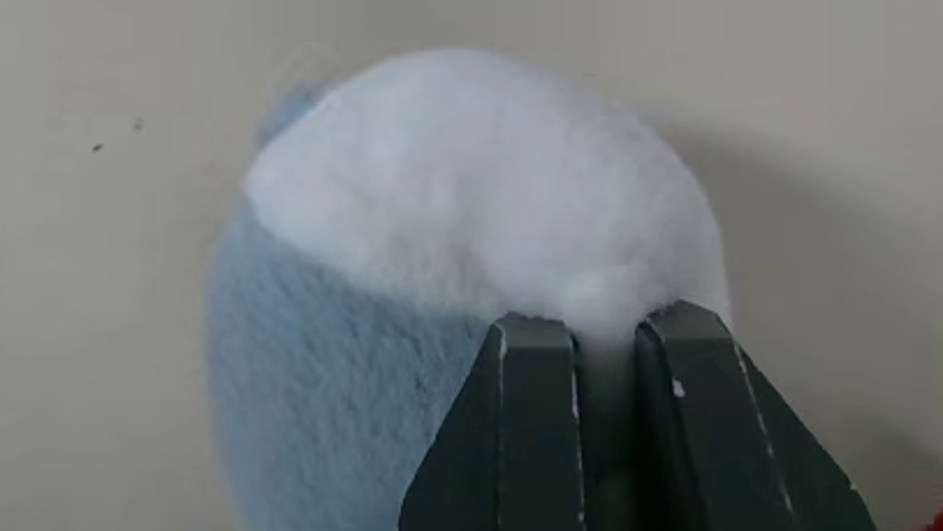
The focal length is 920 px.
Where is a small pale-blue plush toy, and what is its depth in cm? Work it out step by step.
Position in the image: (450, 191)
Opposite edges: (235, 499), (612, 102)
Size in the image = sqrt((612 - 235)^2 + (499 - 102)^2) = 547 px
Real size ≈ 6.2 cm
Distance = focal length * real size / size in the image = 920 * 6.2 / 547 = 10.4 cm
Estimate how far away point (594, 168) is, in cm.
9.7
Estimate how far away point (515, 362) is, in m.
0.080
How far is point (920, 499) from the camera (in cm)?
13.9
